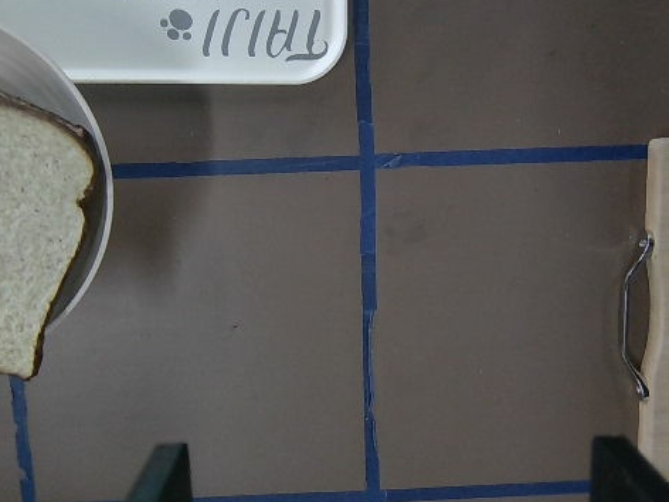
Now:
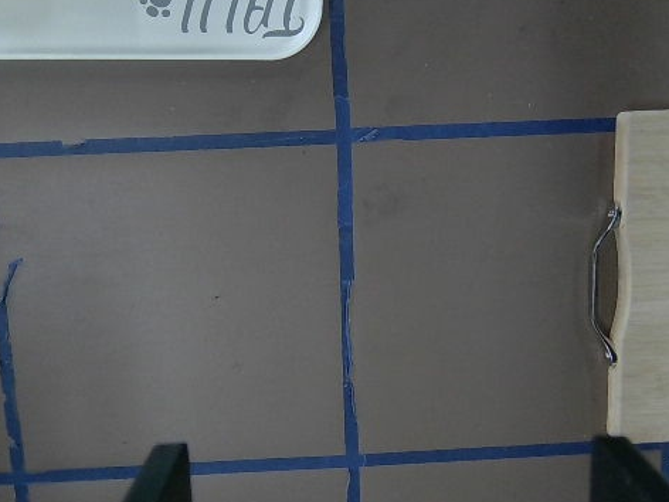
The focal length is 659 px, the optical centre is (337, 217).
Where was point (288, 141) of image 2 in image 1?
[310, 166]
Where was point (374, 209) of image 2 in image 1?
[398, 237]
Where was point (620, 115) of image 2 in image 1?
[652, 142]
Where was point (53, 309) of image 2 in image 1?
[67, 338]
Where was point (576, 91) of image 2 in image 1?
[606, 117]
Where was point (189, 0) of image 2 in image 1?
[210, 23]
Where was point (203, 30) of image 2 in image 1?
[225, 53]
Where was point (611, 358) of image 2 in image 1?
[642, 392]
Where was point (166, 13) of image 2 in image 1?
[187, 36]
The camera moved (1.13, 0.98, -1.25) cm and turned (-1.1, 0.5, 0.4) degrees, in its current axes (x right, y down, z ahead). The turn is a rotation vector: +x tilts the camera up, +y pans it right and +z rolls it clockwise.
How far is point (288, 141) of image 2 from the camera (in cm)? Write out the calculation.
Same point in image 1: (310, 166)
Lens distortion: small
Without the rotation = (310, 166) rotated by (1.1, -0.5, -0.4) degrees = (304, 153)
Shift in x = 304 − 288 = 16 px
Pixels from centre = 304 − 337 = -33 px
Depth = (focal length × move right − pixels from centre × move ahead) / shift = (659 × 1.13 − (-33) × (-1.25)) / 16 = (744.67 − 41.25) / 16 = 703.42 / 16 = 44.0 cm
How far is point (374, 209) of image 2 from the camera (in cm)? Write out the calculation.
Same point in image 1: (398, 237)
Lens distortion: small
Without the rotation = (398, 237) rotated by (1.1, -0.5, -0.4) degrees = (392, 224)
Shift in x = 392 − 374 = 18 px
Pixels from centre = 392 − 337 = 55 px
Depth = (focal length × move right − pixels from centre × move ahead) / shift = (659 × 1.13 − 55 × (-1.25)) / 18 = (744.67 − (-68.75)) / 18 = 813.42 / 18 = 45.2 cm
